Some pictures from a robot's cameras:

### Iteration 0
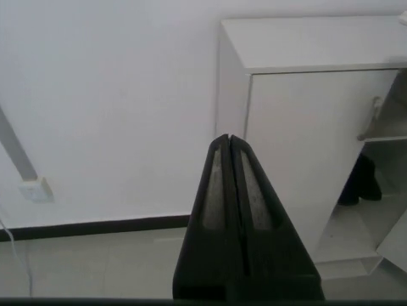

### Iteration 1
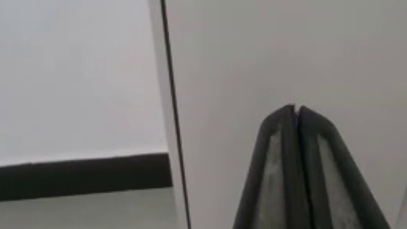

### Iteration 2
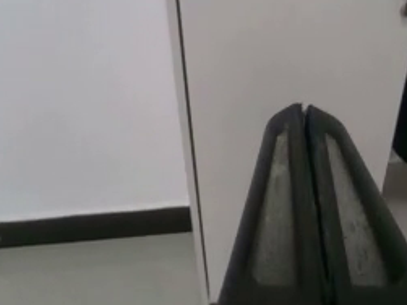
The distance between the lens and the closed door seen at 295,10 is 53.1 centimetres.
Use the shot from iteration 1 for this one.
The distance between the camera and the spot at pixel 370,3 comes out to 42.6 centimetres.
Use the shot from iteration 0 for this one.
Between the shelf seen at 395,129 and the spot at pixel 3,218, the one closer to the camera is the shelf seen at 395,129.
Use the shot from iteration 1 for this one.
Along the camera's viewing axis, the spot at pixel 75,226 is 85.8 centimetres out.
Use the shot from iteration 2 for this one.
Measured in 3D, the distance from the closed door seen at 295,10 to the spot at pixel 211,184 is 24.9 centimetres.
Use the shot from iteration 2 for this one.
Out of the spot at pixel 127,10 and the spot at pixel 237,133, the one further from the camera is the spot at pixel 127,10.
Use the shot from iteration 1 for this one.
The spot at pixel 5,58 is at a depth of 76.6 centimetres.
